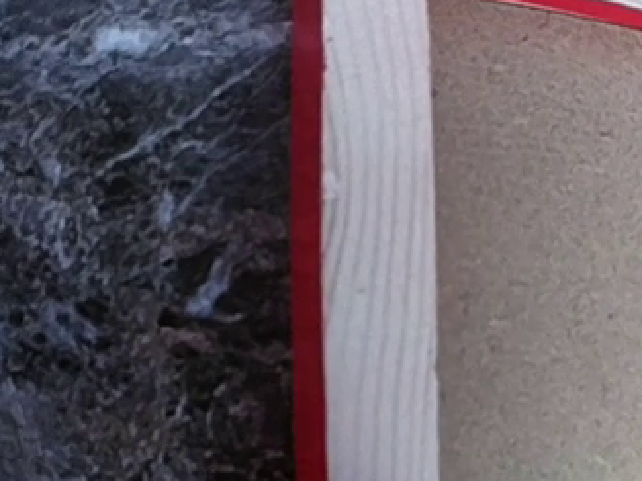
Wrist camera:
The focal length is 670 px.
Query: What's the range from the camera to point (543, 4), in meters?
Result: Approximately 0.100 m.
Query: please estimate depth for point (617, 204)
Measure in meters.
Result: 0.104 m, roughly.
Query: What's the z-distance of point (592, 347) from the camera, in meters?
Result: Point (592, 347) sits about 0.101 m away.
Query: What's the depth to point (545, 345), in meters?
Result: The camera is 0.098 m from point (545, 345).
